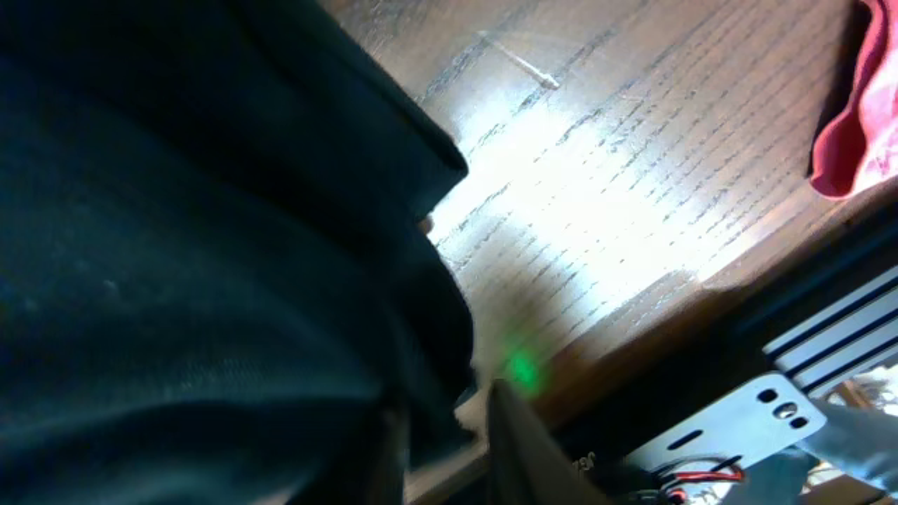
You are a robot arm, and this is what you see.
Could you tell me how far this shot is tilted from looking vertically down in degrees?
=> 38
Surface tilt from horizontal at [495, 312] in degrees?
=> 0
